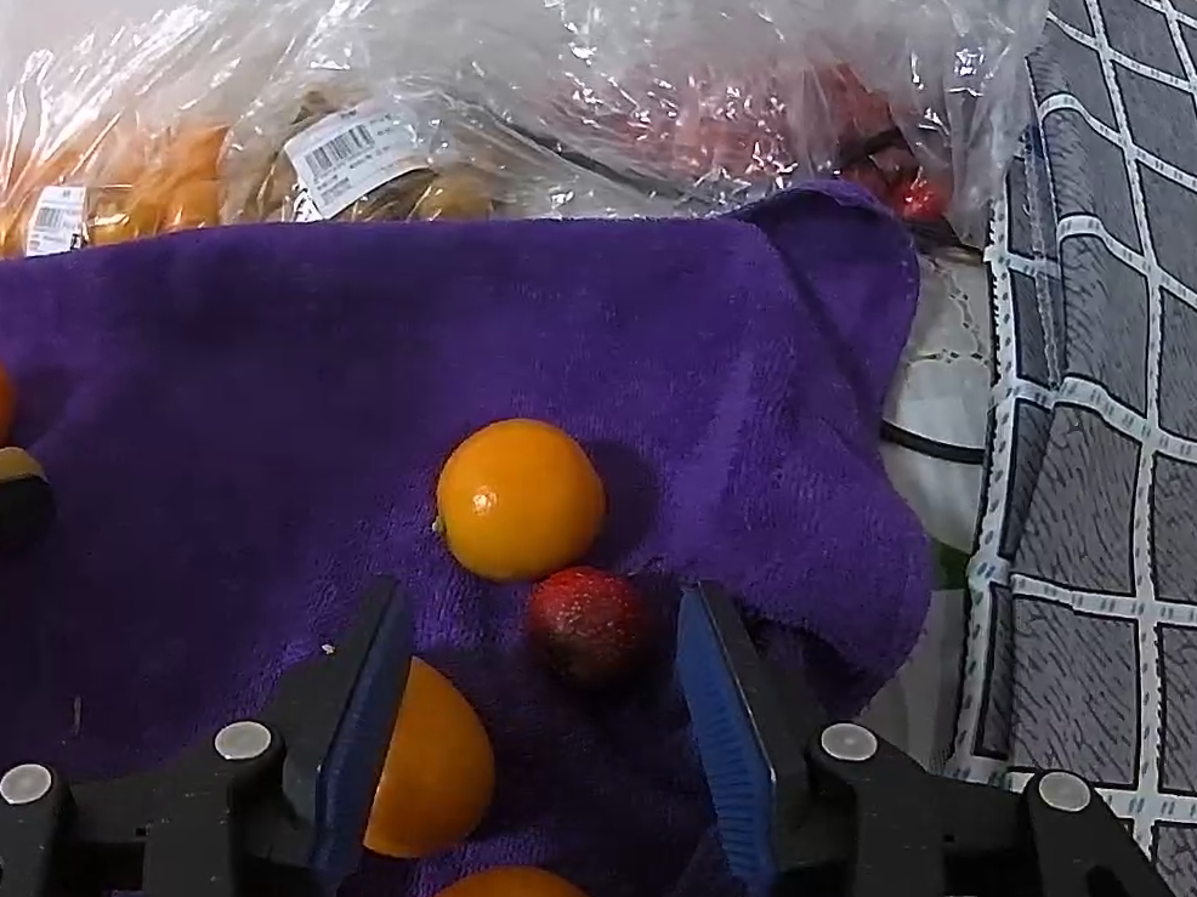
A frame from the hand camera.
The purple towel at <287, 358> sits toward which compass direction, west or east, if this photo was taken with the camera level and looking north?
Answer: West.
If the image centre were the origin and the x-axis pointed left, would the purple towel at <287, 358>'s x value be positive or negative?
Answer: Positive.
